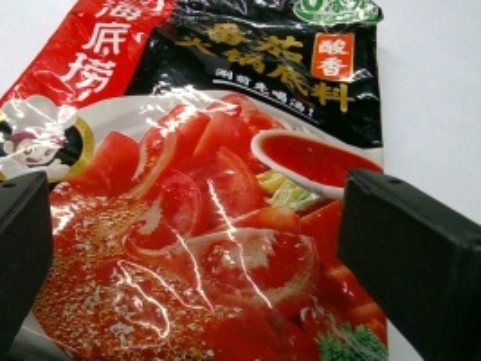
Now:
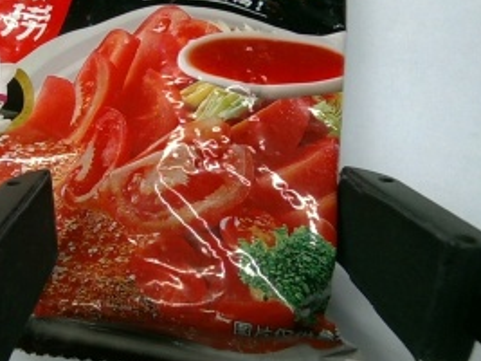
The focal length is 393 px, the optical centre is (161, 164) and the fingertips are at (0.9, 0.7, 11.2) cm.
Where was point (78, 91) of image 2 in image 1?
[143, 151]
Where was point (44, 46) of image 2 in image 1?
[107, 101]
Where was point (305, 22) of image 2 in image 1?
[348, 134]
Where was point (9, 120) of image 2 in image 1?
[67, 165]
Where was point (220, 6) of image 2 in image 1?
[279, 106]
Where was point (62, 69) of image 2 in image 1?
[126, 127]
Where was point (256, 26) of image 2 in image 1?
[312, 130]
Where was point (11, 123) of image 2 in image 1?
[69, 169]
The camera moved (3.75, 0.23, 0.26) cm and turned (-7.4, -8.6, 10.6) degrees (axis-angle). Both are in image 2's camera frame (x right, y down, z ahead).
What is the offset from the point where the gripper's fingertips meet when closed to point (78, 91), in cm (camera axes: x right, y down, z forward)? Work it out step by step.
Match in image 1: (143, 151)
Lens distortion: small
Without the rotation = (143, 151) rotated by (7.4, 8.6, -10.6) degrees = (195, 98)
Parallax in x = 195 − 78 = 117 px
Pixels from centre = 195 − 161 = 34 px
Depth = (focal length × move right − pixels from centre × move ahead) / parallax = (393 × 3.75 − 34 × 0.26) / 117 = (1473.75 − 8.84) / 117 = 1464.91 / 117 = 12.5 cm
Right of the camera = (x − centre x) × depth / focal length = (78 − 161) × 12.5 / 393 = -2.6 cm
Down from the camera = (y − centre y) × depth / focal length = (91 − 164) × 12.5 / 393 = -2.3 cm
From the fingertips = (right, down, depth) − fingertips = (-2.6, -2.3, 12.5) − (0.9, 0.7, 11.2) = (-3.5, -3.0, 1.3) cm
Between the fingers? no
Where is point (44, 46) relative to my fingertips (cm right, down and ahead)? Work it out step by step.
Match in image 1: (107, 101)
Lens distortion: small
Without the rotation = (107, 101) rotated by (7.4, 8.6, -10.6) degrees = (150, 55)
Parallax in x = 150 − 44 = 106 px
Pixels from centre = 150 − 161 = -11 px
Depth = (focal length × move right − pixels from centre × move ahead) / parallax = (393 × 3.75 − (-11) × 0.26) / 106 = (1473.75 − (-2.86)) / 106 = 1476.61 / 106 = 13.9 cm
Right of the camera = (x − centre x) × depth / focal length = (44 − 161) × 13.9 / 393 = -4.1 cm
Down from the camera = (y − centre y) × depth / focal length = (46 − 164) × 13.9 / 393 = -4.2 cm
From the fingertips = (right, down, depth) − fingertips = (-4.1, -4.2, 13.9) − (0.9, 0.7, 11.2) = (-5.0, -4.9, 2.7) cm
Between the fingers? no
